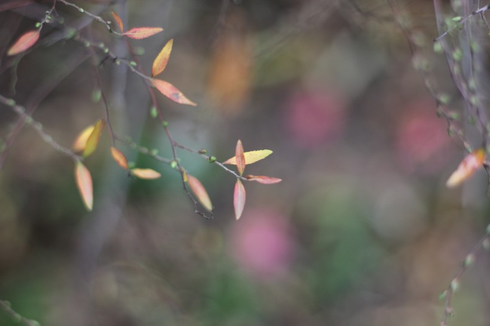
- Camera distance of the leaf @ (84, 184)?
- About 36.1 cm
